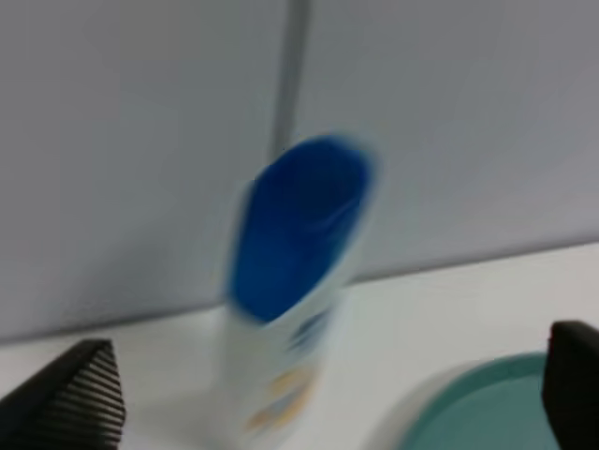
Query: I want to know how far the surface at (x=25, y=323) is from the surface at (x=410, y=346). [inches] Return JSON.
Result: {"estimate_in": 8}
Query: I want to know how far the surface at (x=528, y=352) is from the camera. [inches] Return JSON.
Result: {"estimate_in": 13}
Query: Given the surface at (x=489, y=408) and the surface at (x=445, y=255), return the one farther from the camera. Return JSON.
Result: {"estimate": "surface at (x=445, y=255)"}
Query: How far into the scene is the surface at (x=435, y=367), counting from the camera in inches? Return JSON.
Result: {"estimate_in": 13}
